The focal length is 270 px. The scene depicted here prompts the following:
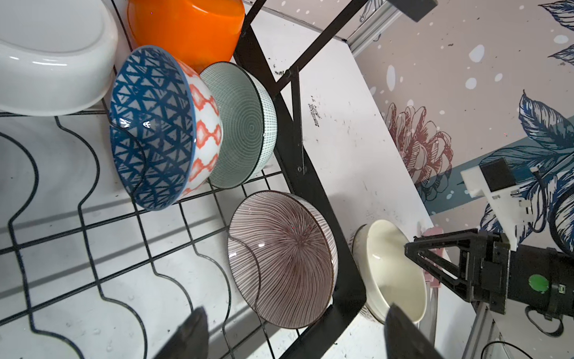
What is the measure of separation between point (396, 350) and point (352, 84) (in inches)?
24.86

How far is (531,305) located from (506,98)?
0.462 metres

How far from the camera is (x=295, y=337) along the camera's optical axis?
29.3 centimetres

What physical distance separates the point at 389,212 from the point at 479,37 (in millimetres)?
428

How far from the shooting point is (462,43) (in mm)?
595

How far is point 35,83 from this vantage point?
178 millimetres

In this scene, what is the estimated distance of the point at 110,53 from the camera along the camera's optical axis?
0.674 ft

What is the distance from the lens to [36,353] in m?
0.179

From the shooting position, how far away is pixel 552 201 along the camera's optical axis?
0.528m

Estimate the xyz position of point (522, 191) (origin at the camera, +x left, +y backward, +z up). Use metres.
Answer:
(-0.511, -0.560, -0.024)

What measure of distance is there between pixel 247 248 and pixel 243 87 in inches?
5.83

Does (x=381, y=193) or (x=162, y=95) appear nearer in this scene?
(x=162, y=95)

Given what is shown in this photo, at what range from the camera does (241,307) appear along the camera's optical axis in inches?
10.76

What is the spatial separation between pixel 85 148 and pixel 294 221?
194mm

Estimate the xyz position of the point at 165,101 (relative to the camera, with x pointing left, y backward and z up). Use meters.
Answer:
(0.112, -0.247, 0.068)

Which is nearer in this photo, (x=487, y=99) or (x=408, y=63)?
(x=487, y=99)

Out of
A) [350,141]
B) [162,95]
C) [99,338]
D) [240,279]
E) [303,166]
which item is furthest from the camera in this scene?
[350,141]

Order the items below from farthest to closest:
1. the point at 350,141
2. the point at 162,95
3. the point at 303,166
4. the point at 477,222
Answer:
the point at 477,222
the point at 350,141
the point at 303,166
the point at 162,95

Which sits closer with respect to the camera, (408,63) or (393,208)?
(393,208)

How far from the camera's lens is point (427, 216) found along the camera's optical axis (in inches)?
24.84

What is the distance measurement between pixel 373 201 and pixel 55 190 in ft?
1.483

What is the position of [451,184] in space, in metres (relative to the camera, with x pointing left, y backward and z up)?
(-0.416, -0.658, -0.010)

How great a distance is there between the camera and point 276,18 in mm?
531
